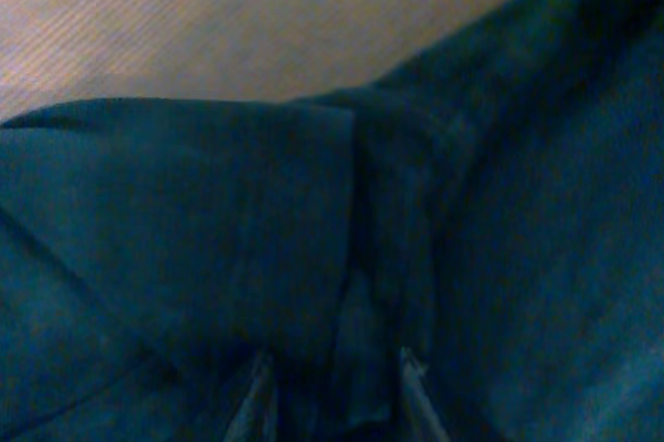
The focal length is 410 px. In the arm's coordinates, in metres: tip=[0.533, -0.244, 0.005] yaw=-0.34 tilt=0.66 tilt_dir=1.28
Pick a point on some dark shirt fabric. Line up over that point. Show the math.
Dark shirt fabric: pixel (472, 211)
Spot straight below the gripper: (337, 361)
Offset right in the image ~ 0.037 m
Offset up in the image ~ 0.040 m
Image right, in the arm's axes = (cos(yaw), sin(yaw)) = (cos(-0.34), sin(-0.34)) = (0.943, -0.333)
Image up, in the arm's axes = (-sin(yaw), cos(yaw)) = (0.333, 0.943)
Move = offset right * image right + offset up * image up = 0.037 * (0.943, -0.333) + 0.040 * (0.333, 0.943) = (0.048, 0.025) m
Target = tip + move = (0.533, -0.244) + (0.048, 0.025) = (0.581, -0.219) m
Length of the move = sqrt(0.048**2 + 0.025**2) = 0.054 m
Lined up before moving (within 0.02 m)? 0.054 >= 0.02, so no
